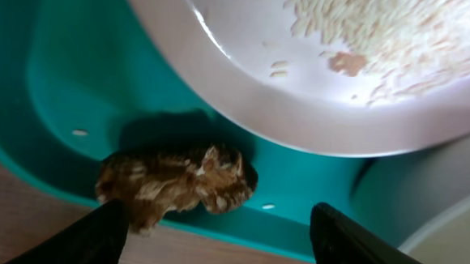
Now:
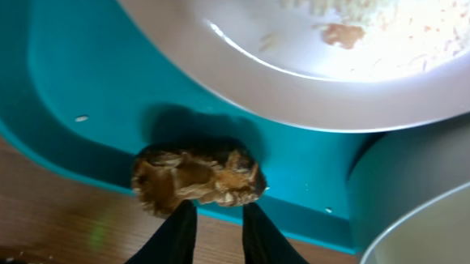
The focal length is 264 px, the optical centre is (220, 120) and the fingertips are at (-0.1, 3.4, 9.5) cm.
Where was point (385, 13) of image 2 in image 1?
[386, 44]
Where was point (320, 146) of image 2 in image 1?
[320, 170]
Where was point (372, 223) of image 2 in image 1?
[388, 236]
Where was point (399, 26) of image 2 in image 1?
[397, 56]
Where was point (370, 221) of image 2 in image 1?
[385, 235]
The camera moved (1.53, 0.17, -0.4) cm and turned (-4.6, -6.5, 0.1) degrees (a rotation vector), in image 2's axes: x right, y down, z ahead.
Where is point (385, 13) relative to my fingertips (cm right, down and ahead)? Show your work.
Match in image 1: (386, 44)
Lens distortion: small
With the camera's turn undone = (386, 44) rotated by (4.6, 6.5, -0.1) degrees = (437, 12)
Parallax in x = 437 - 385 = 52 px
Pixels from centre = 437 - 220 = 217 px
Depth = (focal length · move right - pixels from centre · move ahead) / parallax = (264 · 1.53 - 217 · (-0.4)) / 52 = (403.92 - (-86.8)) / 52 = 490.72 / 52 = 9.4 cm
Right of the camera = (x - centre x) · depth / focal length = (385 - 220) · 9.4 / 264 = 5.9 cm
Down from the camera = (y - centre y) · depth / focal length = (13 - 120) · 9.4 / 264 = -3.8 cm
From the fingertips = (right, down, depth) - fingertips = (5.9, -3.8, 9.4) - (-0.1, 3.4, 9.5) = (6.0, -7.2, -0.1) cm
Is that point where the fingertips would close? no
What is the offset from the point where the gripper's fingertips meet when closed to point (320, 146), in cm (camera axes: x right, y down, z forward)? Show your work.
Match in image 1: (320, 170)
Lens distortion: small
With the camera's turn undone = (320, 170) rotated by (4.6, 6.5, -0.1) degrees = (355, 150)
Parallax in x = 355 - 320 = 35 px
Pixels from centre = 355 - 220 = 135 px
Depth = (focal length · move right - pixels from centre · move ahead) / parallax = (264 · 1.53 - 135 · (-0.4)) / 35 = (403.92 - (-54)) / 35 = 457.92 / 35 = 13.1 cm
Right of the camera = (x - centre x) · depth / focal length = (320 - 220) · 13.1 / 264 = 5.0 cm
Down from the camera = (y - centre y) · depth / focal length = (146 - 120) · 13.1 / 264 = 1.3 cm
From the fingertips = (right, down, depth) - fingertips = (5.0, 1.3, 13.1) - (-0.1, 3.4, 9.5) = (5.1, -2.1, 3.6) cm
Is that point where the fingertips would close? no
